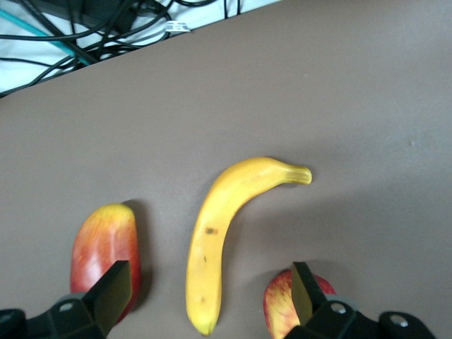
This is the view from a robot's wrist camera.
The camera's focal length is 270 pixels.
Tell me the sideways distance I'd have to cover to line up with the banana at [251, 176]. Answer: 0.032 m right
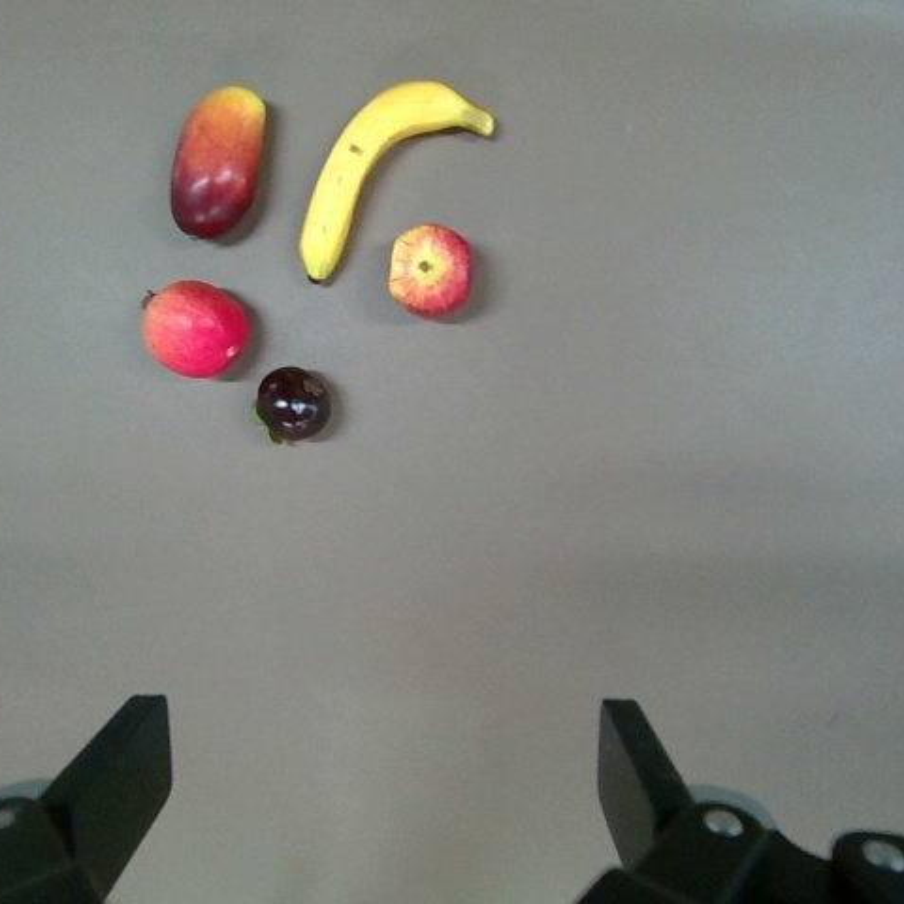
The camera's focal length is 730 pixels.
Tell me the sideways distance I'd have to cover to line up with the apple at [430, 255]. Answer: 0.010 m right
